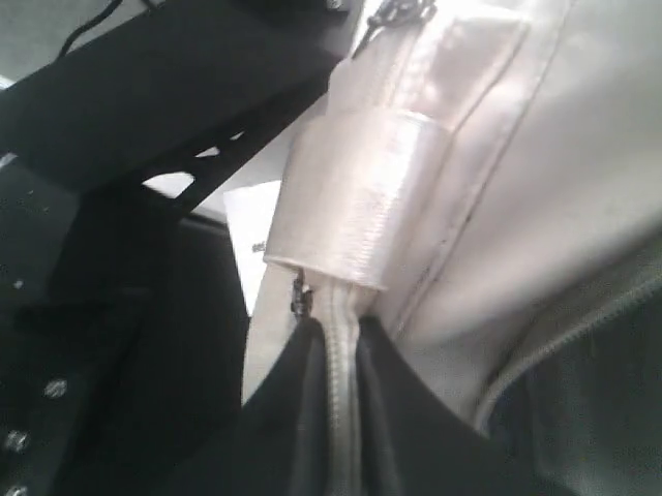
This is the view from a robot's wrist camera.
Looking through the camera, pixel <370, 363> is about 9 cm away.
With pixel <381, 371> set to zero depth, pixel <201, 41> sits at 20 cm.
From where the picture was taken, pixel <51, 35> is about 32 cm away.
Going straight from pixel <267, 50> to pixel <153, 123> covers 8 cm.
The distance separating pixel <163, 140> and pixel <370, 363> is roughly 23 cm.
